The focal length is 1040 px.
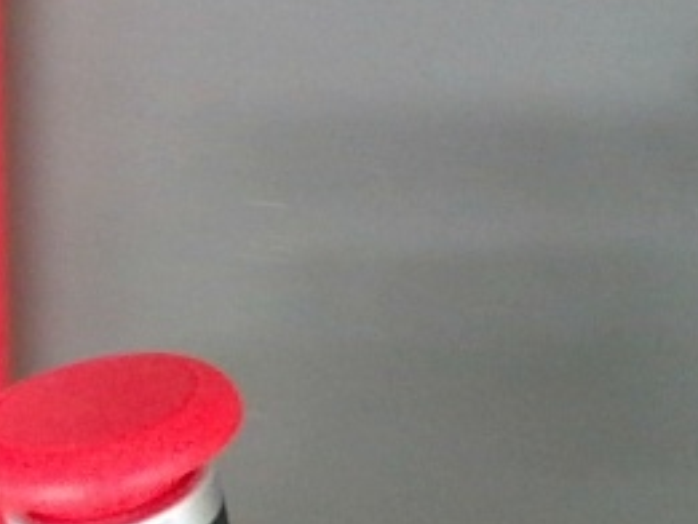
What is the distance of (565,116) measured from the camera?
1.217ft

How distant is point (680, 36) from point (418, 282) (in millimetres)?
121

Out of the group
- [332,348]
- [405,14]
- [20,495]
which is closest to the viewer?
[20,495]

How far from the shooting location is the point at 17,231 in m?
0.368

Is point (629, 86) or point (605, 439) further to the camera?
point (605, 439)

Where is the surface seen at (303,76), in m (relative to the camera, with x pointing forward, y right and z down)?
(0.358, -0.016, -0.064)

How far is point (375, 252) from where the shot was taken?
0.383 meters

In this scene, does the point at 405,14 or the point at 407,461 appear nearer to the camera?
the point at 405,14

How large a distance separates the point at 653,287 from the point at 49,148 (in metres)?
0.226

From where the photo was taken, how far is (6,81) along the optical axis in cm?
34.8

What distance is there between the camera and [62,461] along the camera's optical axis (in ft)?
0.411

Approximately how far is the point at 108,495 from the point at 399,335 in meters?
0.277

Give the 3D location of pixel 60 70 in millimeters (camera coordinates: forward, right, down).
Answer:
(348, -99, -66)

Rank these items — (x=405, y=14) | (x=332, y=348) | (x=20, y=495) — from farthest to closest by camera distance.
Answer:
(x=332, y=348) > (x=405, y=14) > (x=20, y=495)

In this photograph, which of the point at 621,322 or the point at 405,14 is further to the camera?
the point at 621,322

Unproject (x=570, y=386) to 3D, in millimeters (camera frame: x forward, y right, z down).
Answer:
(410, 84, 48)

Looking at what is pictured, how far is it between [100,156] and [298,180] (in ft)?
0.232

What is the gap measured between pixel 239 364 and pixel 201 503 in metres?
0.264

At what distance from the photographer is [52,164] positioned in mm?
360

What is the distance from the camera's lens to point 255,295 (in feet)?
1.265

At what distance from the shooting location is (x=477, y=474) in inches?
16.62

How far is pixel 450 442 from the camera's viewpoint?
1.363ft

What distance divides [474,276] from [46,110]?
0.544 feet
